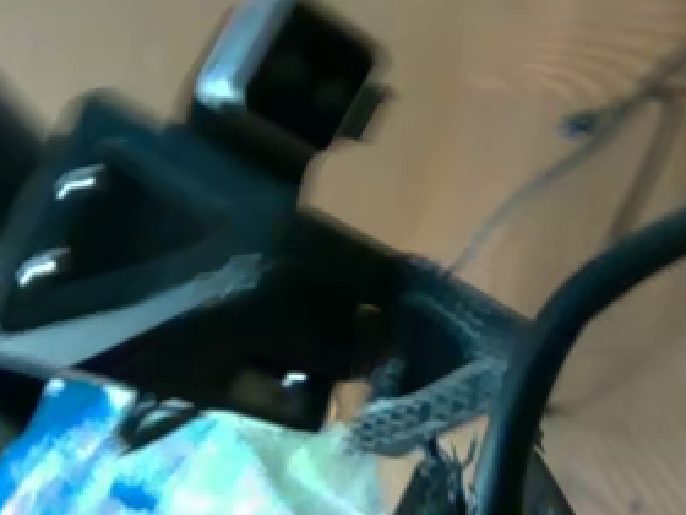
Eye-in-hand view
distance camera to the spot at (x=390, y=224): 1.004m
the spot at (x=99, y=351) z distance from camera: 0.187m
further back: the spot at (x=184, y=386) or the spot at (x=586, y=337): the spot at (x=586, y=337)
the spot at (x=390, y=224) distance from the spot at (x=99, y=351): 0.827m
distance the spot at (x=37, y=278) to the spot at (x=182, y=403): 0.058m
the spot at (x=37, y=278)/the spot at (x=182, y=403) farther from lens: the spot at (x=182, y=403)
